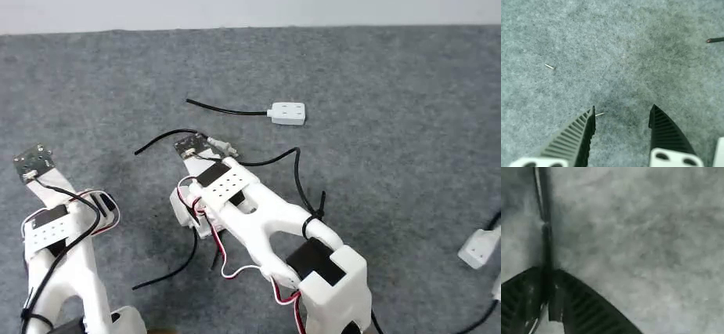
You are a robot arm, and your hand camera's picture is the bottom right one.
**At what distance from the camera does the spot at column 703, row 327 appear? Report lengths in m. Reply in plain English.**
The spot at column 703, row 327 sits 0.135 m from the camera.

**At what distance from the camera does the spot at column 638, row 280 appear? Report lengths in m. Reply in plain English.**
The spot at column 638, row 280 sits 0.122 m from the camera.

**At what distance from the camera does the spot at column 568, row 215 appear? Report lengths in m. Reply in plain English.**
The spot at column 568, row 215 sits 0.107 m from the camera.

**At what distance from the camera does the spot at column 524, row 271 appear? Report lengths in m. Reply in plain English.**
The spot at column 524, row 271 sits 0.113 m from the camera.

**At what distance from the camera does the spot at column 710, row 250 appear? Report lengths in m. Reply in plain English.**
The spot at column 710, row 250 sits 0.119 m from the camera.

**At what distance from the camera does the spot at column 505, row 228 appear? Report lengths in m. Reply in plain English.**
The spot at column 505, row 228 sits 0.107 m from the camera.

